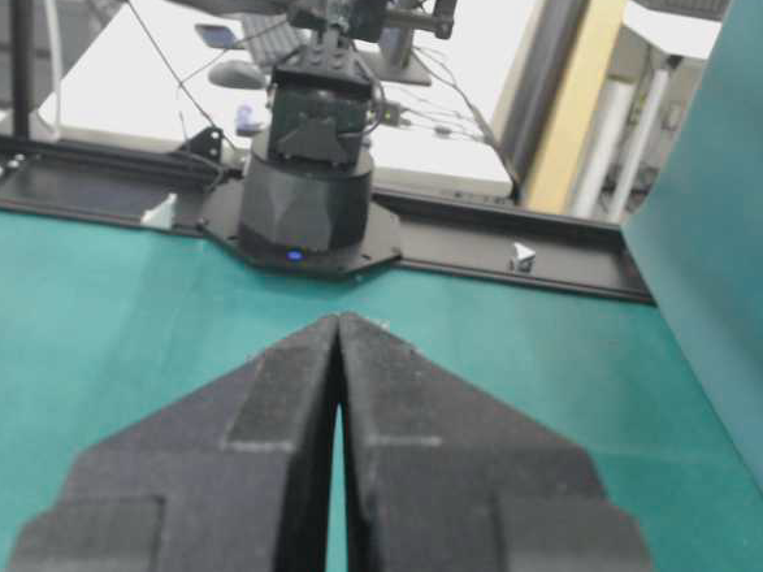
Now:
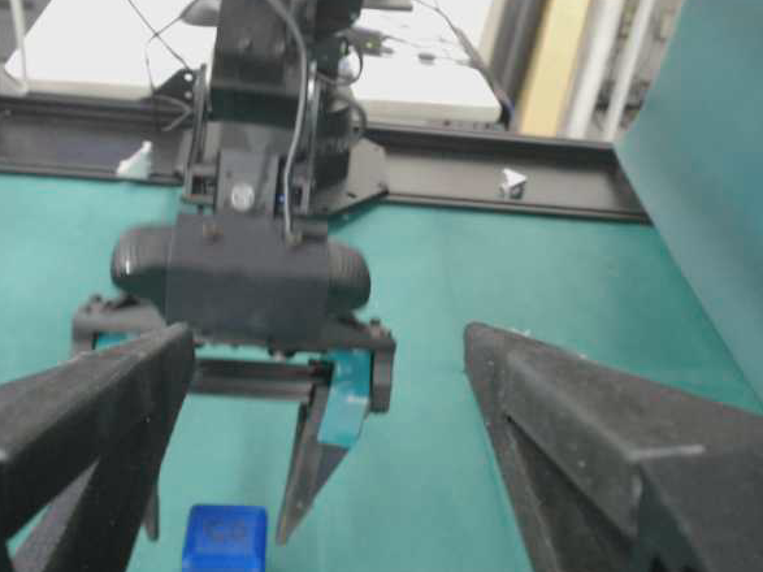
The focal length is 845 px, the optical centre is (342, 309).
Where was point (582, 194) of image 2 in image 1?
[589, 272]
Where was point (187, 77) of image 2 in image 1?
[214, 135]
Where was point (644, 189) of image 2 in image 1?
[649, 270]
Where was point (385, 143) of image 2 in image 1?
[400, 211]
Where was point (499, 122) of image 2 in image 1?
[509, 197]
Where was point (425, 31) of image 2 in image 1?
[443, 106]
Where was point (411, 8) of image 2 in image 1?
[430, 83]
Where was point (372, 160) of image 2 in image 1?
[387, 226]
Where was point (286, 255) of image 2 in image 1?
moved
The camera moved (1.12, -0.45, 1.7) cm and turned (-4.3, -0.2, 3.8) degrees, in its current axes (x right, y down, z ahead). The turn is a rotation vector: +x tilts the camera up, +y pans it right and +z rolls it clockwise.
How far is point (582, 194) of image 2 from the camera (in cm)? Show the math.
Same point in image 1: (589, 272)
Lens distortion: small
Corrected for the turn = (589, 272) rotated by (4.3, 0.2, -3.8) degrees = (589, 192)
Shift in x = 589 - 582 = 7 px, too small to triangulate
Depth by eye ≈ 83.9 cm
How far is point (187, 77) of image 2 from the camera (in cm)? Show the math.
Same point in image 1: (214, 135)
Lens distortion: small
Corrected for the turn = (214, 135) rotated by (4.3, 0.2, -3.8) degrees = (201, 77)
Shift in x = 201 - 187 = 14 px
Pixels from centre = 201 - 342 = -141 px
Depth = (focal length * move right - pixels from centre * move ahead) / shift = (845 * 1.12 - (-141) * 1.7) / 14 = (946.4 - (-239.7)) / 14 = 1186.1 / 14 = 84.7 cm
